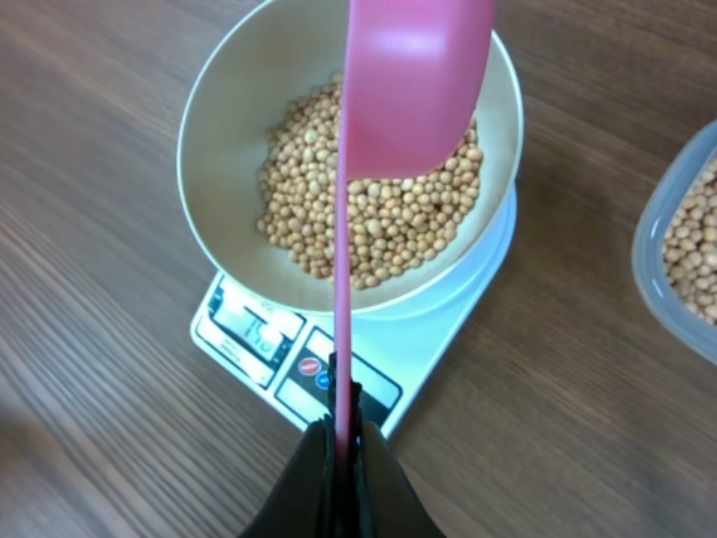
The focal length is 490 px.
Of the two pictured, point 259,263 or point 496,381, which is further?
point 496,381

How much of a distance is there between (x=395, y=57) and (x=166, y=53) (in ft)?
1.155

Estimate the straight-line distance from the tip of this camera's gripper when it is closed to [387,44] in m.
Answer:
0.081

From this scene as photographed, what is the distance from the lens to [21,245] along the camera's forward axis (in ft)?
1.306

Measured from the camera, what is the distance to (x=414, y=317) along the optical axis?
0.923 feet

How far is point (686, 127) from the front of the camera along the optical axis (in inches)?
11.03

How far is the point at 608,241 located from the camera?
0.283m

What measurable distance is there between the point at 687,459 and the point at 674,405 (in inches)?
1.10

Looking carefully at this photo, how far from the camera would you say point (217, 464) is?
327 mm

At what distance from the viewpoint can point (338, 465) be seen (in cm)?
7.8

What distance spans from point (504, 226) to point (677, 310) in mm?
96

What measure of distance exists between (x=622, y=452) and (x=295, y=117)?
0.265m

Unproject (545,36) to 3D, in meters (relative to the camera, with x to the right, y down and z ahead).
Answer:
(0.118, -0.147, 0.308)

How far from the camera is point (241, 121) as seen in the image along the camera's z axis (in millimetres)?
274

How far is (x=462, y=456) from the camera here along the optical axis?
0.288 metres

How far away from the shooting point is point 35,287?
389mm

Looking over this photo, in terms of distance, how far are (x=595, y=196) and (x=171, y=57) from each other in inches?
13.00

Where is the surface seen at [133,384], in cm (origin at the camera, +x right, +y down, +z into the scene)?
(-16.7, 8.6, 35.3)

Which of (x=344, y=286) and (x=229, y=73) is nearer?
(x=344, y=286)

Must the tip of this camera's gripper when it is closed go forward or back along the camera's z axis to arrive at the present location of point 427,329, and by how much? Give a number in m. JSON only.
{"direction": "forward", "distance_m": 0.185}

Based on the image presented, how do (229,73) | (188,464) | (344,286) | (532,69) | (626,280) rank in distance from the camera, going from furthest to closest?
(188,464), (532,69), (626,280), (229,73), (344,286)

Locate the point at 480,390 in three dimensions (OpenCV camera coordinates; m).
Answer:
(0.072, 0.073, 0.291)

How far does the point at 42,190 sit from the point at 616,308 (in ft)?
1.445

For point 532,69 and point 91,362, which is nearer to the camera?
point 532,69

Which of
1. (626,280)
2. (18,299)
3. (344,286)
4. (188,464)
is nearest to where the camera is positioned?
(344,286)

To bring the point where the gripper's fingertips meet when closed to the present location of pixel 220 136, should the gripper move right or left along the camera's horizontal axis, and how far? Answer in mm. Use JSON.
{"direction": "left", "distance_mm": 73}

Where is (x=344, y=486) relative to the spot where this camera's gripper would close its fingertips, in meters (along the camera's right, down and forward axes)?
(0.001, 0.000, -0.017)
